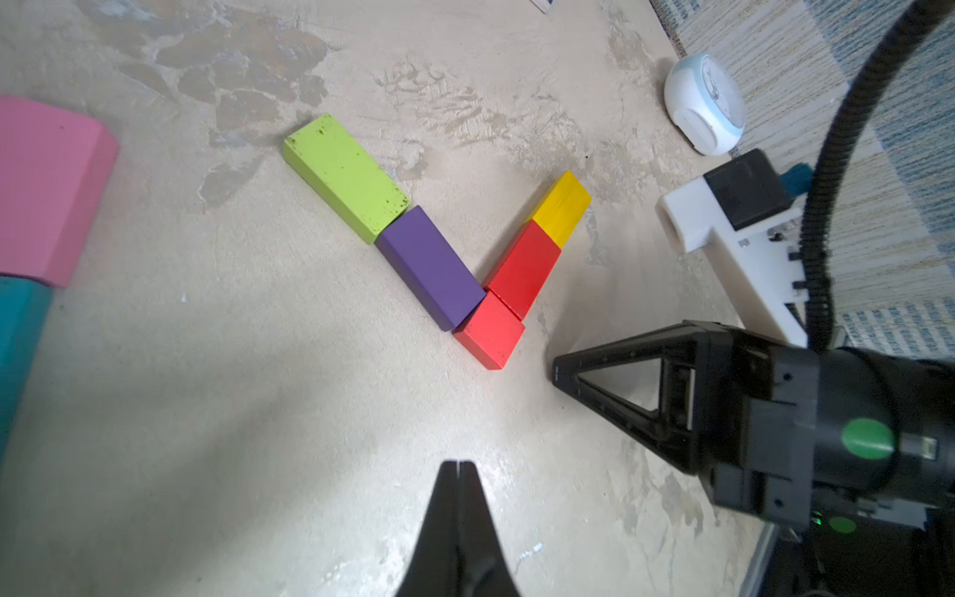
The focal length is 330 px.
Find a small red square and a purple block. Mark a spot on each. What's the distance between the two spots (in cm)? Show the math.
Small red square: at (489, 332), depth ~ 18.7 cm
Purple block: at (429, 266), depth ~ 18.1 cm
Gap across the image ~ 4.8 cm
Depth gap = 18.7 - 18.1 = 0.6 cm
Distance = sqrt(gap across the image**2 + depth gap**2) = sqrt(4.8**2 + 0.6**2) = 4.8 cm
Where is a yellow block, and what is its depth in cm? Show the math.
Pixel: (562, 206)
Opposite edges: (545, 194), (579, 221)
Apparent size = sqrt((579 - 545)**2 + (221 - 194)**2) = 43 px
Real size ~ 3.3 cm
Distance from the camera = focal length * real size / apparent size = 330 * 3.3 / 43 = 25.3 cm
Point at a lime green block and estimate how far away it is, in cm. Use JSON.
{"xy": [344, 177], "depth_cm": 17.1}
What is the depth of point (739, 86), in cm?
45.7
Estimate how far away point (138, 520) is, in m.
0.114
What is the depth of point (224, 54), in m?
0.168
